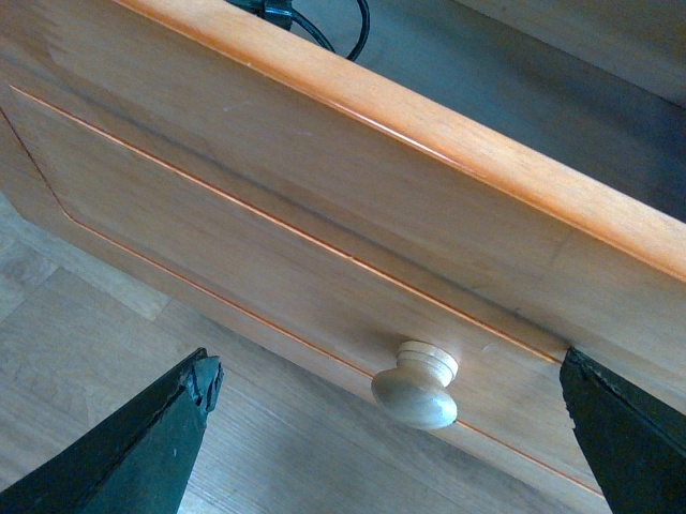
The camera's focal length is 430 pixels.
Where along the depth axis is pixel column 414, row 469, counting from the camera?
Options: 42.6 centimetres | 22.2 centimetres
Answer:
42.6 centimetres
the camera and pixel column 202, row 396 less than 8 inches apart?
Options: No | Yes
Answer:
Yes
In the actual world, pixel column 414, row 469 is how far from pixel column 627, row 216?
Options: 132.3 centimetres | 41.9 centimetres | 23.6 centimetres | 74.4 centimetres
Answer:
41.9 centimetres
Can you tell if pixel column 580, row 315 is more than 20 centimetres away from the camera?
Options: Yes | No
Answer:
No
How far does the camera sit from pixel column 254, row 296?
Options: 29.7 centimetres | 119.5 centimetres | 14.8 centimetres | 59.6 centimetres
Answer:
14.8 centimetres
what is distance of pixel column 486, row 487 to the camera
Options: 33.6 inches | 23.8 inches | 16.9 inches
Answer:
16.9 inches
